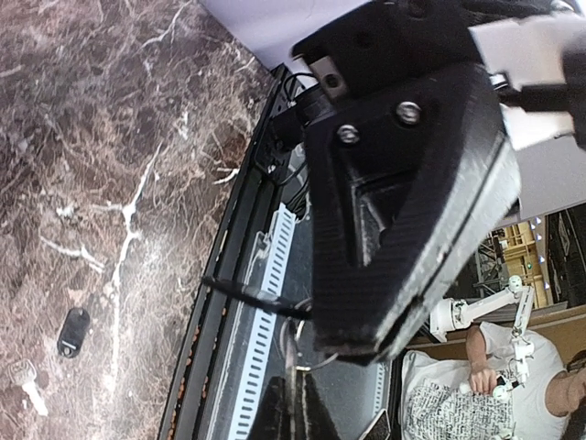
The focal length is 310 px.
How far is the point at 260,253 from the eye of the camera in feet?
1.413

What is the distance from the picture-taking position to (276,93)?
575 mm

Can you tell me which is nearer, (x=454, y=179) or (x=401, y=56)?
(x=454, y=179)

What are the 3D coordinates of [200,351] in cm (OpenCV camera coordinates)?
(-9.5, 14.5, 32.1)

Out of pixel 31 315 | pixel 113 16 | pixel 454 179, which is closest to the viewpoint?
pixel 454 179

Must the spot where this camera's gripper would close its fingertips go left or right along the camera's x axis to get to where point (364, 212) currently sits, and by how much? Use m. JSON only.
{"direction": "right", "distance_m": 0.023}

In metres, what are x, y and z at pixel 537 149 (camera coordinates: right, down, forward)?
(0.909, -0.258, 0.864)

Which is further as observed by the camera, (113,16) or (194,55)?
(194,55)

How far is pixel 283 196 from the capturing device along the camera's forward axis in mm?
510

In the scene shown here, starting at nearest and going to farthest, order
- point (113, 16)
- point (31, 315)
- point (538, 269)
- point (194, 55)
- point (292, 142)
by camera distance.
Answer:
1. point (31, 315)
2. point (113, 16)
3. point (194, 55)
4. point (292, 142)
5. point (538, 269)

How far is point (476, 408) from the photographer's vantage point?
2.177ft

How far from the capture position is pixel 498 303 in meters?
0.798

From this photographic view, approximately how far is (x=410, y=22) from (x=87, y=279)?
11.92 inches

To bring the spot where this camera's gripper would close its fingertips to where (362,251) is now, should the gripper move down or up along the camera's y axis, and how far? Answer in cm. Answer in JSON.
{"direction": "up", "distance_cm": 4.6}

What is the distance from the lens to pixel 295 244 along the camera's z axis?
1.635 ft

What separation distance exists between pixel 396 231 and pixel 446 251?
0.041 ft

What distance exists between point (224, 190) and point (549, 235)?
7.300m

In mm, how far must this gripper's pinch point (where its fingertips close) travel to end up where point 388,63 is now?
112

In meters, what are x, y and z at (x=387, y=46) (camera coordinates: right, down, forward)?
(0.034, -0.057, 0.089)

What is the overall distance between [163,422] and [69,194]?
24.5cm

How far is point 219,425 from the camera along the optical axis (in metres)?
0.303

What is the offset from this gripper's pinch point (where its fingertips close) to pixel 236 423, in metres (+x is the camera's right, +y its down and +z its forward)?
(-0.061, 0.188, 0.228)

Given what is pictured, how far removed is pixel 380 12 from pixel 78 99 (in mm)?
328

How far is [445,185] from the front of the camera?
0.060m

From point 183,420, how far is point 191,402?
0.022 m

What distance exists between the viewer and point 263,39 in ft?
1.896

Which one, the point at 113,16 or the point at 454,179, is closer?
the point at 454,179
